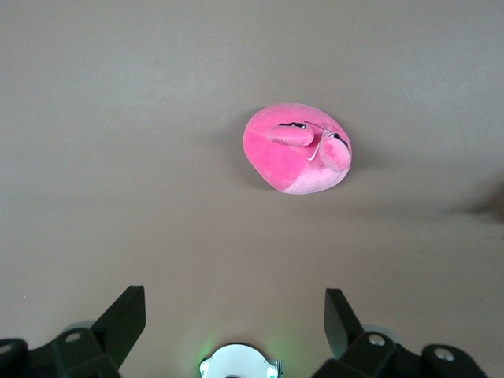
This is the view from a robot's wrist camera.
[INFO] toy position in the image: (x=298, y=148)
